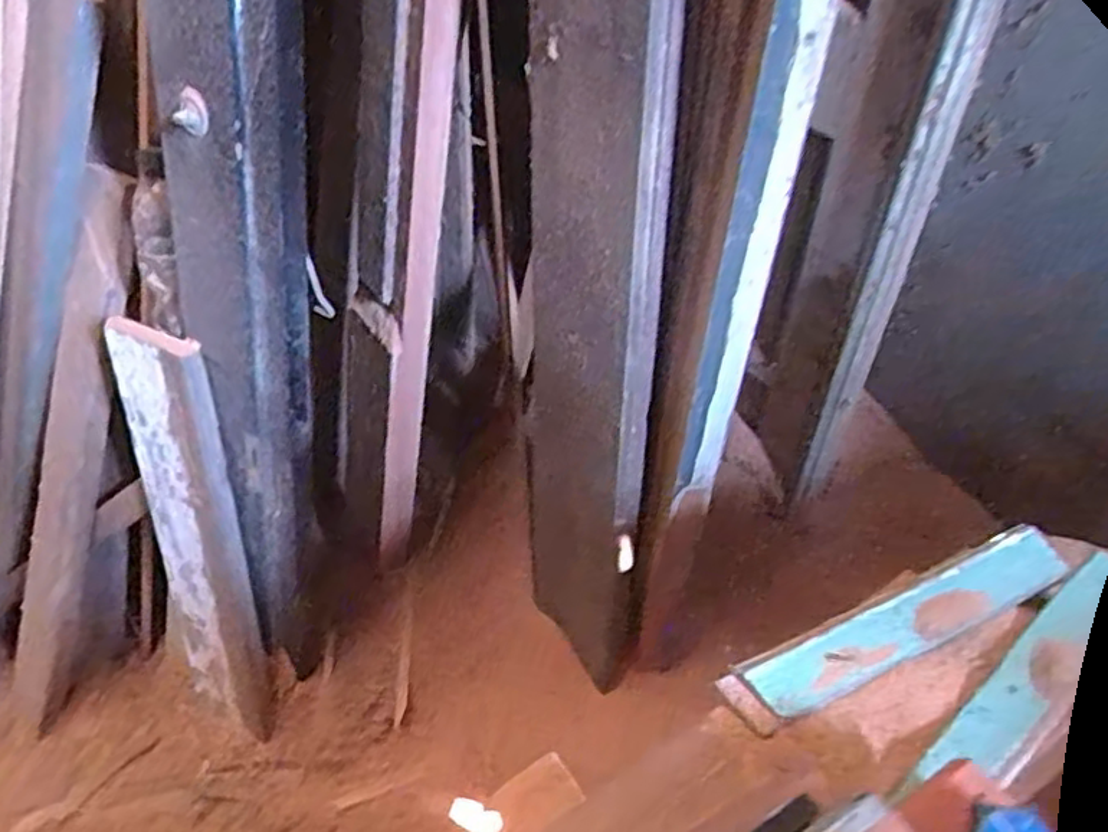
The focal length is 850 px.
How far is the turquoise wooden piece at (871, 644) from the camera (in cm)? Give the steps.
Edge pixels: (733, 711), (1055, 548)
Physical size ≈ 22.2 cm
Apparent size = √((1055 − 733)² + (711 − 548)²) = 361 px
Depth = focal length × physical size / apparent size = 850 × 22.2 / 361 = 52.3 cm
